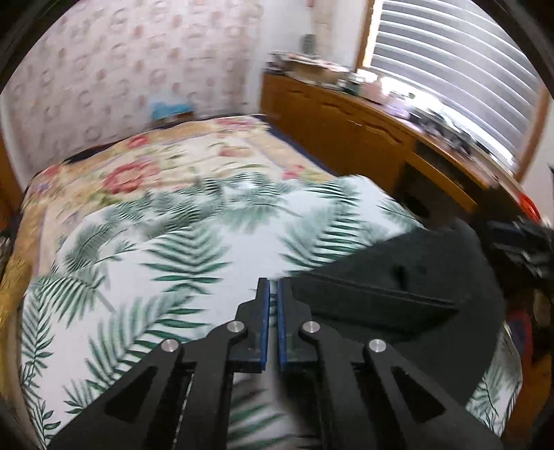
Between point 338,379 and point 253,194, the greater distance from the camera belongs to point 253,194.
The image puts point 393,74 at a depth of 110 centimeters.
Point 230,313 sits 15 centimeters from the camera.
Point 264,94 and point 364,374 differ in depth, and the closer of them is point 364,374.
